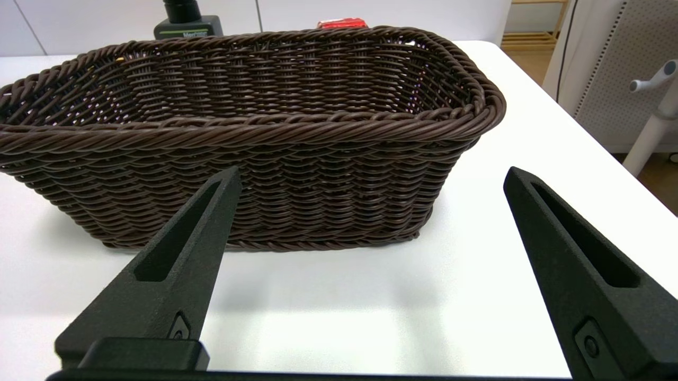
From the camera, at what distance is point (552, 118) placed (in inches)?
14.30

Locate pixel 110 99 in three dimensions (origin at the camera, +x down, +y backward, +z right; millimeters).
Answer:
(-79, -288, -194)

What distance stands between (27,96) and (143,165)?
105 millimetres

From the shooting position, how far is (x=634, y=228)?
9.44 inches

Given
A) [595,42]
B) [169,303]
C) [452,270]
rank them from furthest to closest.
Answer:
[595,42] > [452,270] > [169,303]

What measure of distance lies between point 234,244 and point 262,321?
57mm

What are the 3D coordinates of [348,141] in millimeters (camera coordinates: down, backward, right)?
(-24, -163, 4)

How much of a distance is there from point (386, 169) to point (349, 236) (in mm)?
62

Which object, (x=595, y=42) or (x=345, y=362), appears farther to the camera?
(x=595, y=42)

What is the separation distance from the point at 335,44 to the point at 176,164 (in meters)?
0.20

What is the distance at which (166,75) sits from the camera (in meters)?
0.32

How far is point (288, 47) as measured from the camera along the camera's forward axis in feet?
1.03

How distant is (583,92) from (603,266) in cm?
141.0

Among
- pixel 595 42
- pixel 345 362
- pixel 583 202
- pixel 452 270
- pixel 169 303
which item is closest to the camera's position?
pixel 169 303

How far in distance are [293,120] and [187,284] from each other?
3.56 inches

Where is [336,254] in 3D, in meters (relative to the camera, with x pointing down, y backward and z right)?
(0.041, -0.229, -0.002)

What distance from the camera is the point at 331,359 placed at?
0.575ft

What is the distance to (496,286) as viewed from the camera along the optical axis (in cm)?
20.6

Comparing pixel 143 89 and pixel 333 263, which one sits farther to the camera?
pixel 143 89

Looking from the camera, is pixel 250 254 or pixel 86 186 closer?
pixel 86 186

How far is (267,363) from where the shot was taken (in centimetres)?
17.6

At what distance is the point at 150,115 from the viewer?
0.32m

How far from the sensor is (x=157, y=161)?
0.17 metres
